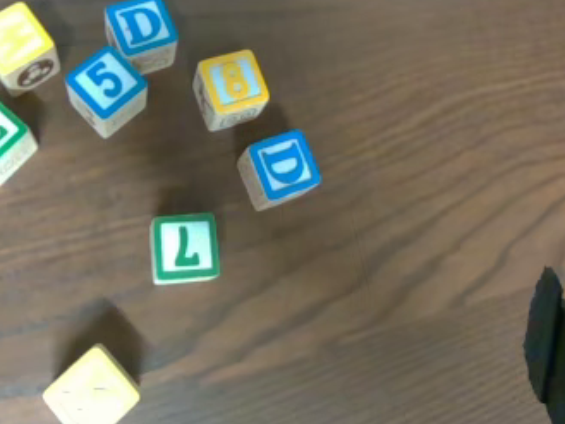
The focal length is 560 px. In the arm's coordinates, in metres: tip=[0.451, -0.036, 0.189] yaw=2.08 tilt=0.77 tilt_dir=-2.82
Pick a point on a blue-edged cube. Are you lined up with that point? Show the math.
Blue-edged cube: at (280, 172)
Spot straight below the gripper: (164, 354)
Offset right in the image ~ 0.052 m
Offset up in the image ~ 0.089 m
Image right, in the arm's axes = (cos(yaw), sin(yaw)) = (cos(2.08), sin(2.08)) = (-0.487, 0.873)
Image up, in the arm's axes = (-sin(yaw), cos(yaw)) = (-0.873, -0.487)
Move = offset right * image right + offset up * image up = 0.052 * (-0.487, 0.873) + 0.089 * (-0.873, -0.487) = (-0.103, 0.002) m
Goal = tip + move = (0.451, -0.036) + (-0.103, 0.002) = (0.348, -0.034) m
Length of the move = sqrt((-0.103)**2 + 0.002**2) = 0.103 m
Lined up (within 0.02 m)? 0.103 >= 0.02, so no
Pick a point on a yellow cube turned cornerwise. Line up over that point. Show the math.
Yellow cube turned cornerwise: at (90, 395)
Spot straight below the gripper: (164, 354)
Offset right in the image ~ -0.033 m
Offset up in the image ~ -0.017 m
Image right, in the arm's axes = (cos(yaw), sin(yaw)) = (cos(2.08), sin(2.08)) = (-0.487, 0.873)
Image up, in the arm's axes = (-sin(yaw), cos(yaw)) = (-0.873, -0.487)
Move = offset right * image right + offset up * image up = -0.033 * (-0.487, 0.873) + (-0.017) * (-0.873, -0.487) = (0.031, -0.021) m
Goal = tip + move = (0.451, -0.036) + (0.031, -0.021) = (0.482, -0.057) m
Length of the move = sqrt(0.031**2 + (-0.021)**2) = 0.037 m
Lined up already (within 0.02 m)? 0.037 >= 0.02, so no
